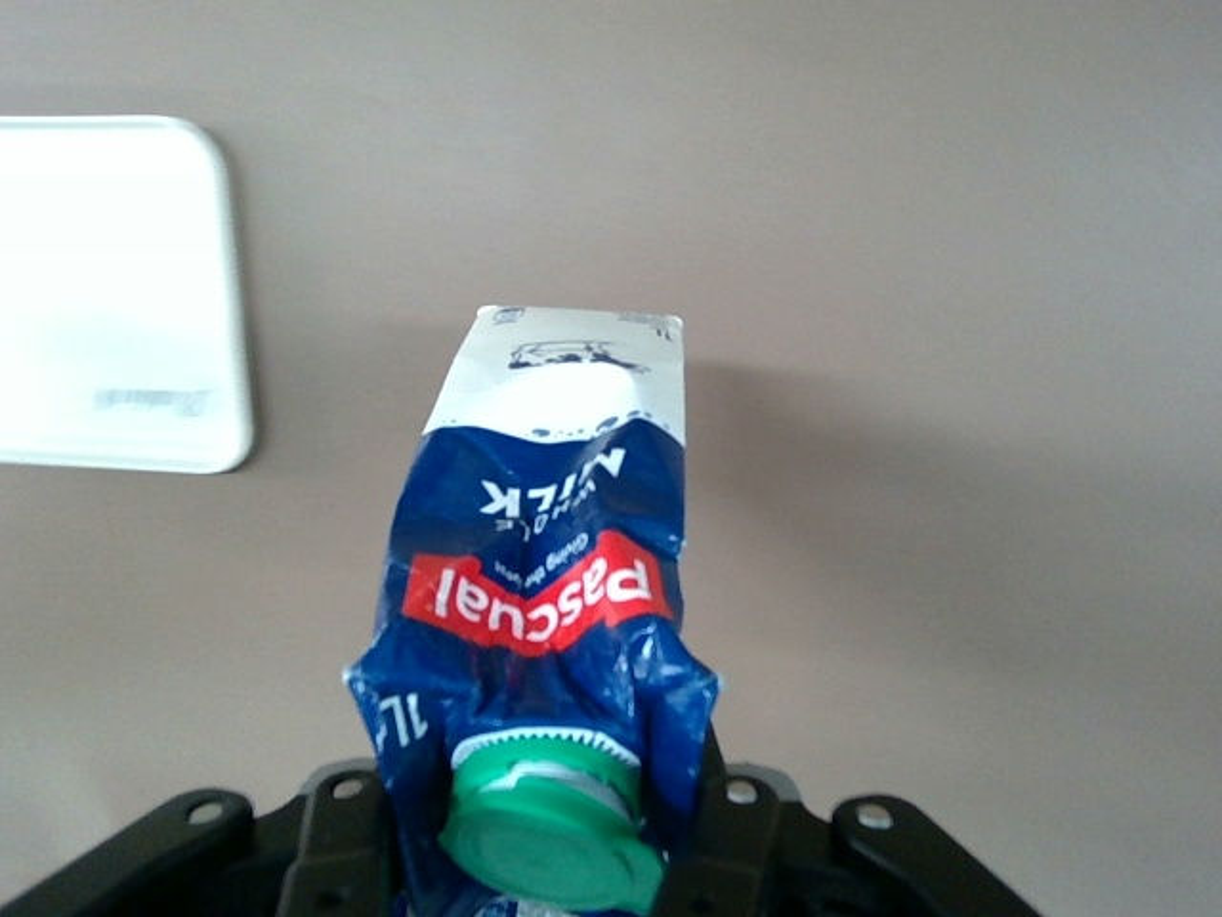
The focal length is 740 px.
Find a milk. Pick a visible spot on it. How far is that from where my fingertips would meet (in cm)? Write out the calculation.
Where the fingertips would meet: pixel (567, 730), depth: about 16.4 cm
Milk: pixel (545, 572), depth: about 12.0 cm
Forward = object depth - fingertip depth = 12.0 - 16.4 = -4.4 cm
Right of the fingertips: about -0.1 cm
Down from the fingertips: about -4.2 cm
Total distance = sqrt(forward^2 + right^2 + down^2) = sqrt((-4.4)^2 + (-0.1)^2 + (-4.2)^2) = 6.1 cm
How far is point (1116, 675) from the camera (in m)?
0.45
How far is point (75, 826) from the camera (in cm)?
61.7
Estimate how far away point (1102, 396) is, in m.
0.41
